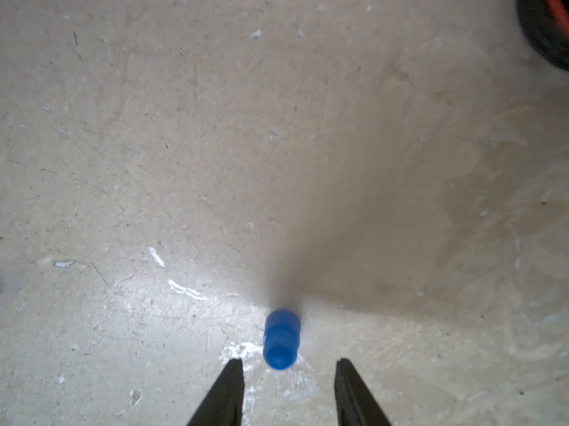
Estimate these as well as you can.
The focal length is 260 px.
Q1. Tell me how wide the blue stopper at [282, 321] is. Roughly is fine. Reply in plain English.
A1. About 14 millimeters across.

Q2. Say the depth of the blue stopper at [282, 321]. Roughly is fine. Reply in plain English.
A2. It's 112 millimeters away.

